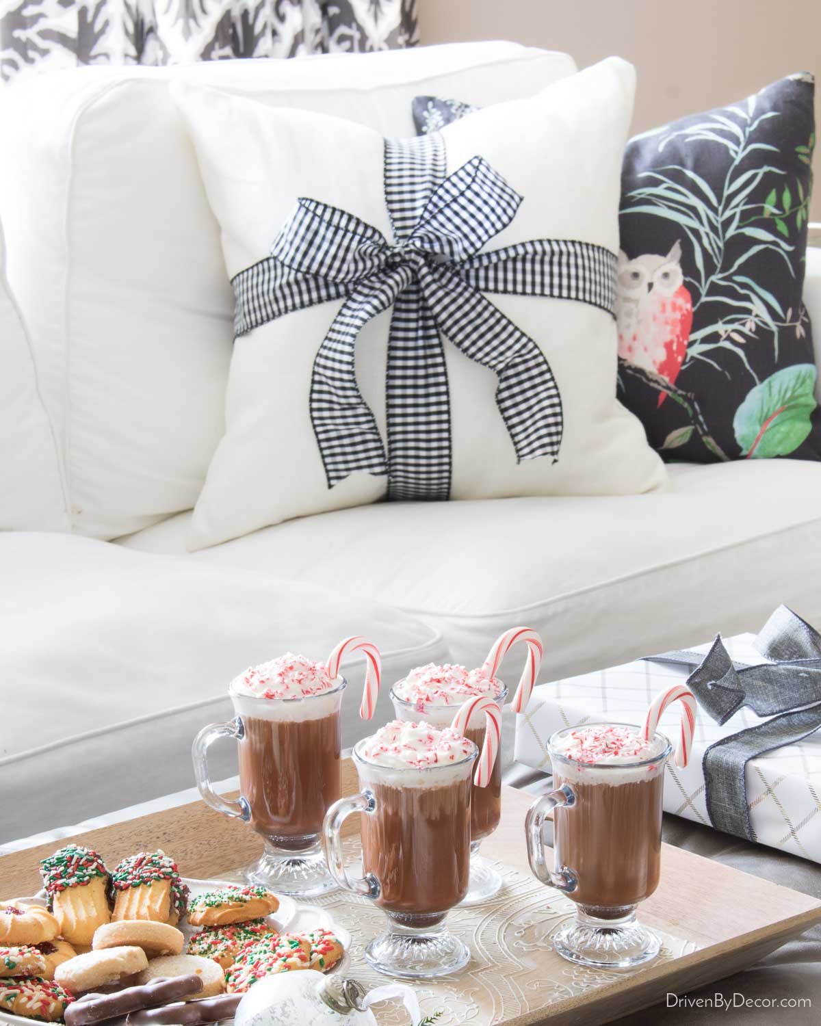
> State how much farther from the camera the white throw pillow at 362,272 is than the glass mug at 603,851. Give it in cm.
88 cm, approximately.
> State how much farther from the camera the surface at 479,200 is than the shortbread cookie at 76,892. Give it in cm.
89 cm, approximately.
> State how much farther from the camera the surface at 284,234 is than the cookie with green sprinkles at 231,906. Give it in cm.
87 cm, approximately.
